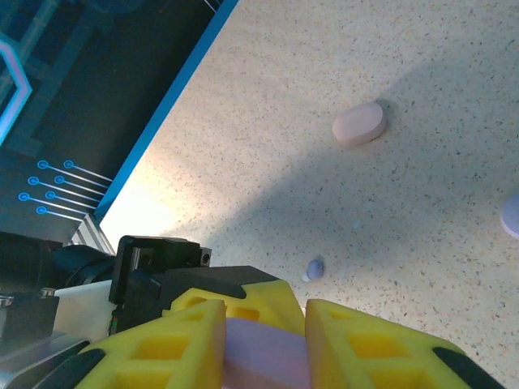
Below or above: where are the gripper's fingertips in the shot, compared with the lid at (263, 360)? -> above
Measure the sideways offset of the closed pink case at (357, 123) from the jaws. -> 4.2 inches to the right
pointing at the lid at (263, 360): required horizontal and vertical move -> 0.0 inches to the left and 0.3 inches down
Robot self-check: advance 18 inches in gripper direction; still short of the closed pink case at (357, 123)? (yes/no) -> no
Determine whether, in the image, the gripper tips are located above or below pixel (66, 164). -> below
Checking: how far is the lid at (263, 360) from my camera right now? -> approx. 3.5 inches
